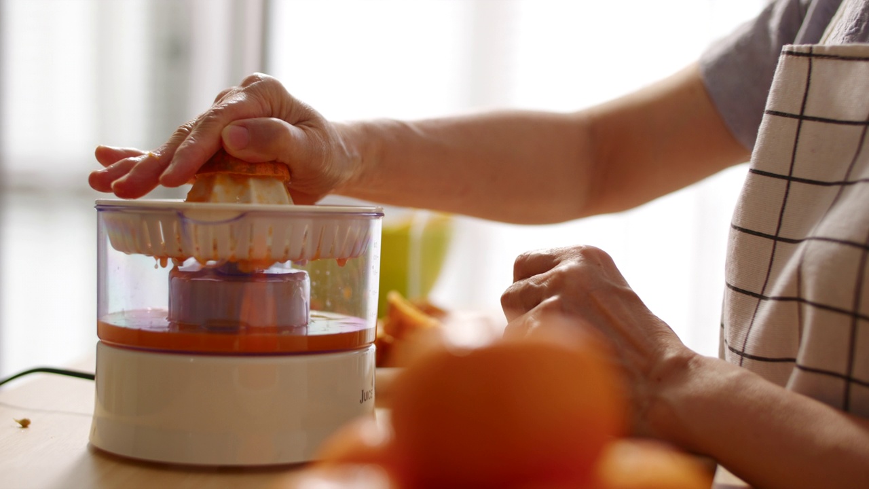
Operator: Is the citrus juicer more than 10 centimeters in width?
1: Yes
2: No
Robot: 1
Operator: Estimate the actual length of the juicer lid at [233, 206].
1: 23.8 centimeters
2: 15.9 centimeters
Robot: 2
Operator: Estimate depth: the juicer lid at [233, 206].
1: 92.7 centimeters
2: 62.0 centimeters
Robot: 2
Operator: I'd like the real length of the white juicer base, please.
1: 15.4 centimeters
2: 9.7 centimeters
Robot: 1
